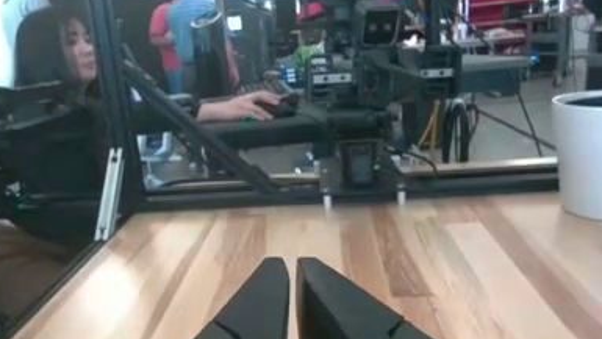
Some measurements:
Determine the additional camera distance of point (477,327) over point (308,269).
A: 979 millimeters
B: 488 millimeters
C: 691 millimeters
D: 344 millimeters
D
Determine the additional camera distance of point (215,264) over point (332,331).
A: 808 millimeters
B: 513 millimeters
B
If you stretched a string from point (215,264) straight to point (440,96), how long would it be?
A: 333 millimeters
B: 228 millimeters
A
